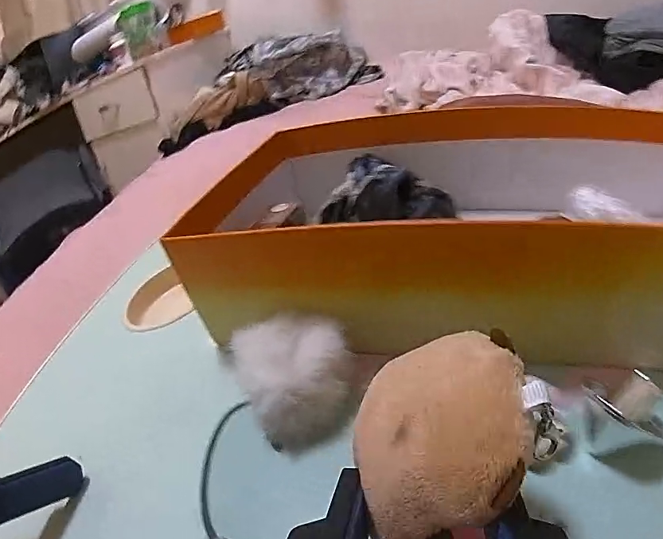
Along the viewing direction, how far away is the point at (415, 156)? 28 centimeters
For this image, determine the depth of the point at (508, 325). 17 centimeters
i need the depth for the point at (214, 58) 149 centimeters
What's the camera depth reading for the point at (600, 447)? 14 centimeters
